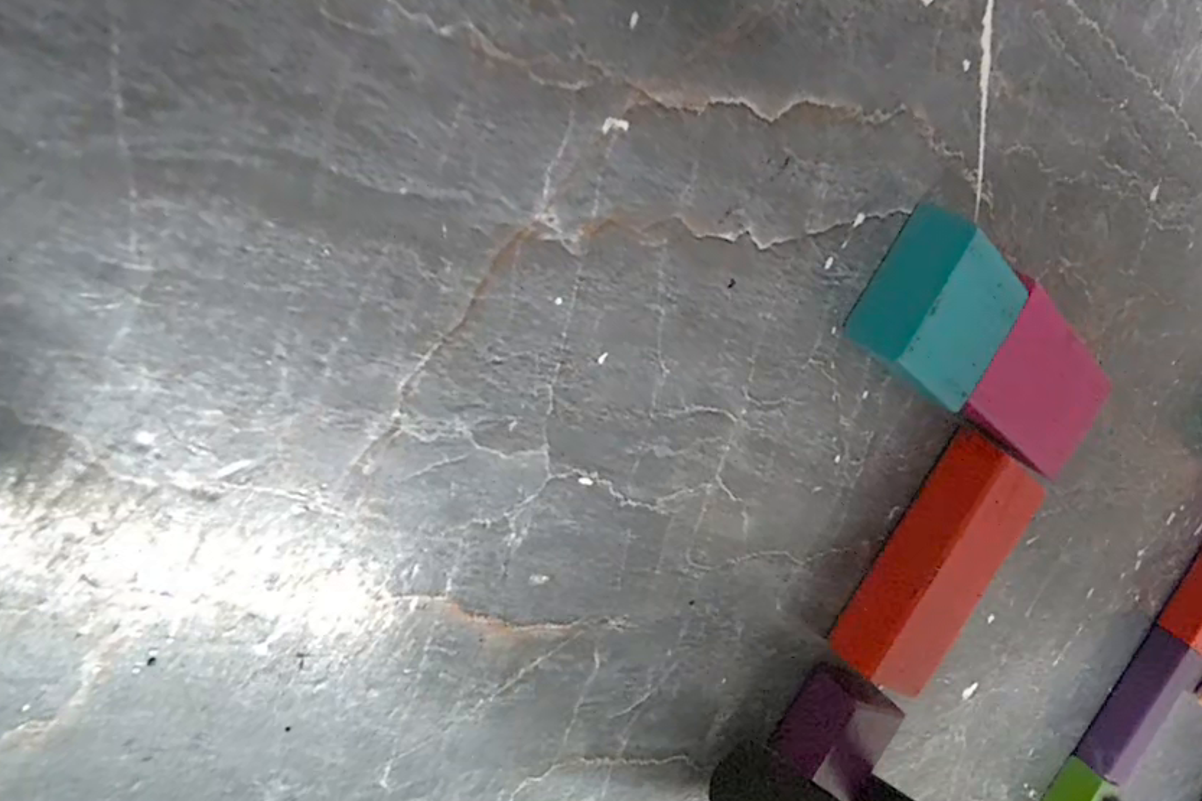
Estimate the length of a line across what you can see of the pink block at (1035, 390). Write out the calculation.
Real span ≈ 2.8 cm
Edges: (1004, 445), (1071, 331)
Span in the image = √((1071 − 1004)² + (445 − 331)²) = 132 px
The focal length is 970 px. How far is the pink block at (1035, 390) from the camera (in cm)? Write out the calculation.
Distance = focal length × real span / span in the image = 970 × 2.8 / 132 = 20.6 cm
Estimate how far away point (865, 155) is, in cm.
17.7
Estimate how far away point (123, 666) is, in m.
0.130
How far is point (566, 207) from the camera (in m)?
0.143
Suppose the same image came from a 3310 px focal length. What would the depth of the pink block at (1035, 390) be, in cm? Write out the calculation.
Distance = focal length × real span / span in the image = 3310 × 2.8 / 132 = 70.2 cm
